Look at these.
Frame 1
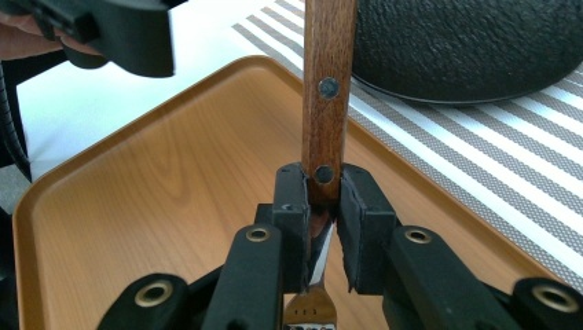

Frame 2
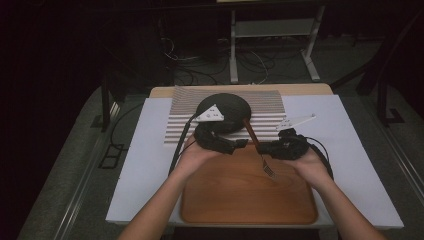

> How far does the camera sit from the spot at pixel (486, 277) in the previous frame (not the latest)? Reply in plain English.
I'd estimate 6.6 inches.
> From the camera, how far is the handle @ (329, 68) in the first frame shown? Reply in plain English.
About 3.0 inches from the camera.
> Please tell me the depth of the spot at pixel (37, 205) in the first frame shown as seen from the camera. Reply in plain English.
Looks like 10.4 inches.
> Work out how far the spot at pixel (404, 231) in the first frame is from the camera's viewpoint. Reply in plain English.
Close to 2.7 inches.
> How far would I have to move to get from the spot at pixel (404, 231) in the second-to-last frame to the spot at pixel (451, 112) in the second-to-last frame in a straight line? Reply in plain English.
~8.2 inches
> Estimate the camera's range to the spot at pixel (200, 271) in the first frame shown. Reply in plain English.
About 8.0 inches.
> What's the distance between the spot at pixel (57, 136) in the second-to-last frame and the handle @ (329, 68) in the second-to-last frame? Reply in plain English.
Just about 14.4 inches.
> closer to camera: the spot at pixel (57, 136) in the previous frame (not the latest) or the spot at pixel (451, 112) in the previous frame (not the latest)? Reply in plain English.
The nearer one is the spot at pixel (451, 112) in the previous frame (not the latest).
